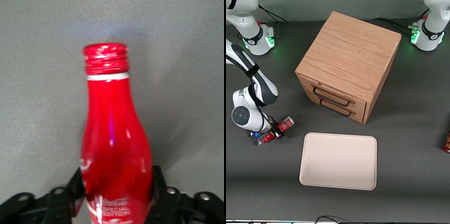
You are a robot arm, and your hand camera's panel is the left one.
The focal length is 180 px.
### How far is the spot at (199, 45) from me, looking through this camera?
12.9cm.

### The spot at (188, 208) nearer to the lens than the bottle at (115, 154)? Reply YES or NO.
YES.

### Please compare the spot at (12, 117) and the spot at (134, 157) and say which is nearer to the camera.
The spot at (134, 157).

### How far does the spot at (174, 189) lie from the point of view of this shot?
10.2cm.

